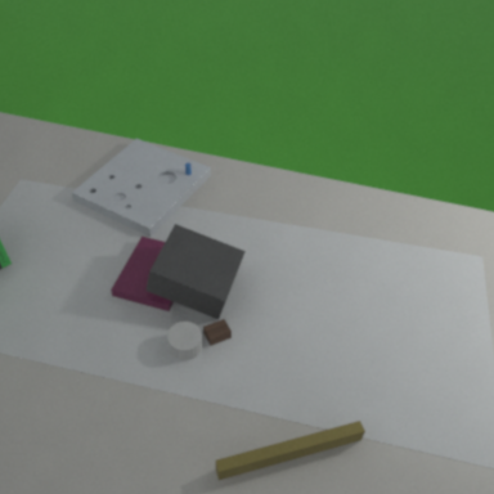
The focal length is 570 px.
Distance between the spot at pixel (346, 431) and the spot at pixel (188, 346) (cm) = 16.0
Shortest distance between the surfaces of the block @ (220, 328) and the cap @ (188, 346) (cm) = 0.6
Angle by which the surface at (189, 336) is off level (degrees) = 0
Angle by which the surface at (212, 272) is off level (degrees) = 12
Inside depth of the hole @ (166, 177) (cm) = 0.6
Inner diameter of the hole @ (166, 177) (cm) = 2.6
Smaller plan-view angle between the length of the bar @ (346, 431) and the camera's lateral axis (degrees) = 19
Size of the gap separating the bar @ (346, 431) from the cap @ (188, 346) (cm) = 10.9
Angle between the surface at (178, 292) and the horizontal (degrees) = 90
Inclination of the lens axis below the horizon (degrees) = 46
